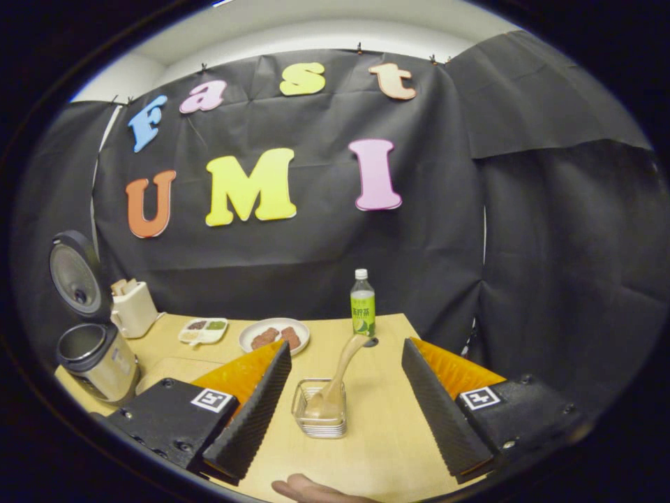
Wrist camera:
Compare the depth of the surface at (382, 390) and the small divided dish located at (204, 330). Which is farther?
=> The small divided dish located at (204, 330) is more distant.
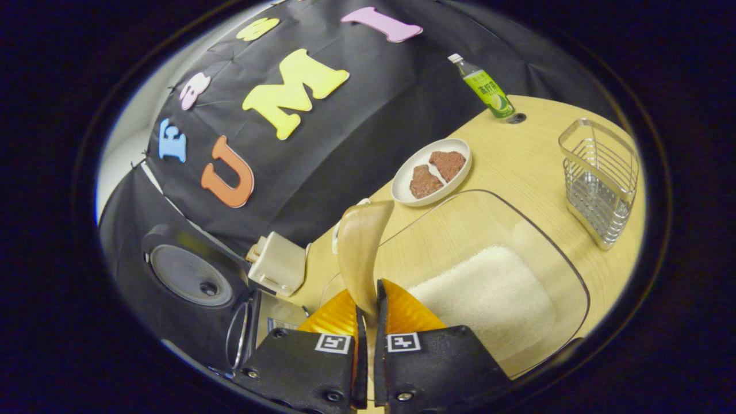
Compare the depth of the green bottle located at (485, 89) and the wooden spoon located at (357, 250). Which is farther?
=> The green bottle is more distant.
